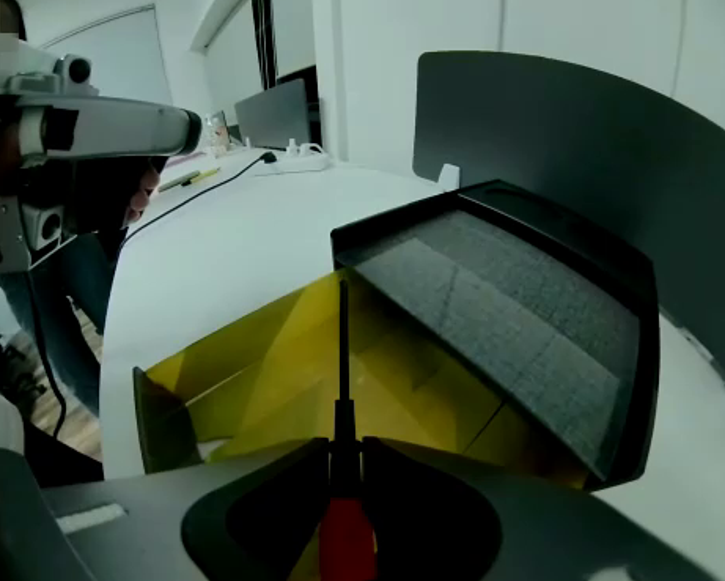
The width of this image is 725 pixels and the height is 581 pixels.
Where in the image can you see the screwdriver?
[343, 395]

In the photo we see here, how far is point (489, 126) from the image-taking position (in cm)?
32.2

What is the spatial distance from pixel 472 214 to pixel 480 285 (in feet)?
0.35

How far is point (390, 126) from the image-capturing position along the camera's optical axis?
0.59m

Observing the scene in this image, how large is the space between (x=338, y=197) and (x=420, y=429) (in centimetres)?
40.0

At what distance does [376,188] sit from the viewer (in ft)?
1.52

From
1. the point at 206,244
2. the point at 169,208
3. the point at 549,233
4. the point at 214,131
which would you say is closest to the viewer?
the point at 549,233

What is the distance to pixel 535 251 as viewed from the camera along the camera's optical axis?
0.585ft

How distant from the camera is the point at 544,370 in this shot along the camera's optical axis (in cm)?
9.9

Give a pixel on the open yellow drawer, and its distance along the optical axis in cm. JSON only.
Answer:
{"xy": [233, 367], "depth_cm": 15.2}

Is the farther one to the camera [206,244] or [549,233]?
[206,244]

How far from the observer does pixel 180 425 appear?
0.11 meters

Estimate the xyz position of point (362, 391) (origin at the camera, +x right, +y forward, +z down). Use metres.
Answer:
(0.001, 0.150, 0.067)

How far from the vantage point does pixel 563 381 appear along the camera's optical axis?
0.307ft

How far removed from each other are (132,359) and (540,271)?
0.36 meters

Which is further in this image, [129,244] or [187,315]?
[129,244]

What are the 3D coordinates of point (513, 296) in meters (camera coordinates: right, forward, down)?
(0.096, 0.138, 0.002)

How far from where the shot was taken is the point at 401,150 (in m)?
0.61

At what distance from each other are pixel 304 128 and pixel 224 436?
0.88 meters
